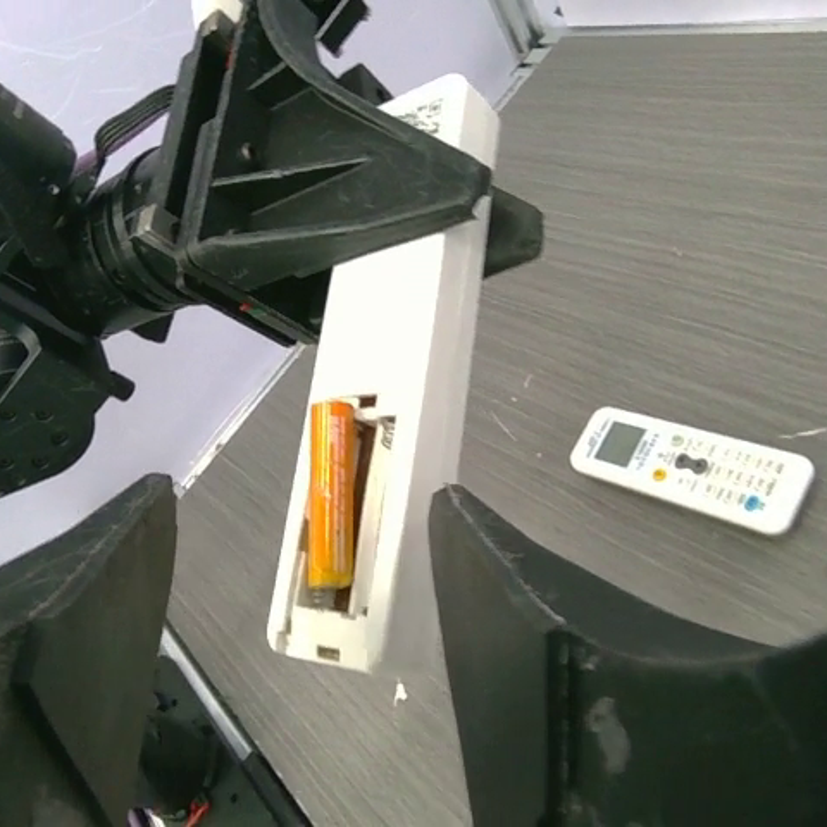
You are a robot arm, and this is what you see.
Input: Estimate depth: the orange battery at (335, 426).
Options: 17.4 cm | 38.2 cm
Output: 17.4 cm
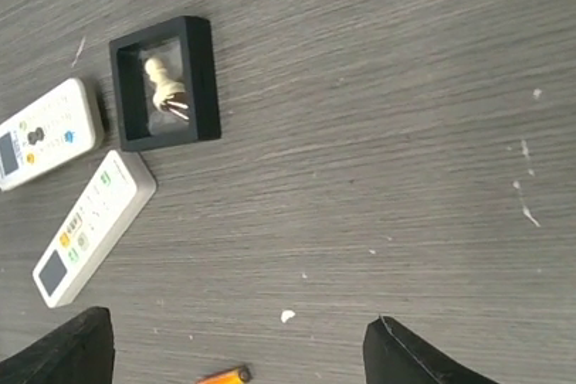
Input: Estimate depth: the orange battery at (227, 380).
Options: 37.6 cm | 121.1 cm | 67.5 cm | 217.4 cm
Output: 37.6 cm
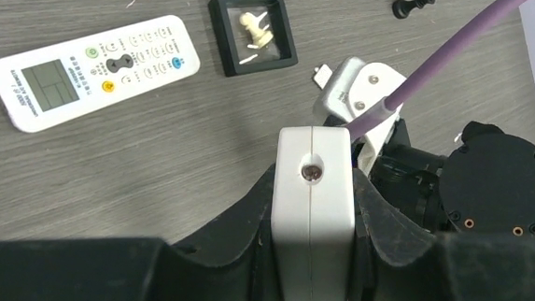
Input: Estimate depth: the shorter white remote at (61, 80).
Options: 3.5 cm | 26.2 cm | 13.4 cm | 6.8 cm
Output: 26.2 cm
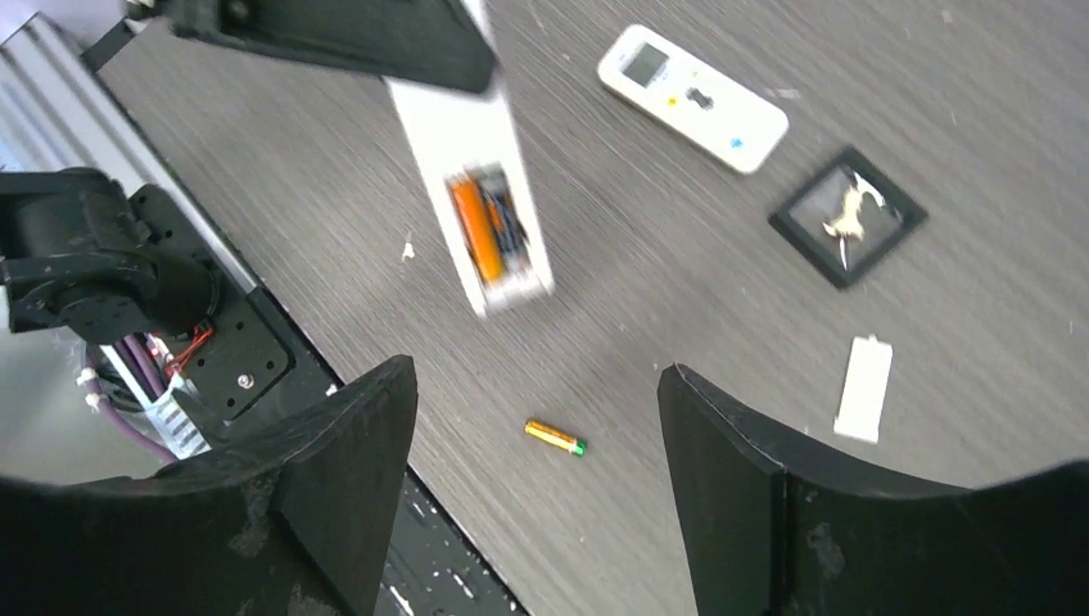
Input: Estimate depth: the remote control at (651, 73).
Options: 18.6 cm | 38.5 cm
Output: 38.5 cm
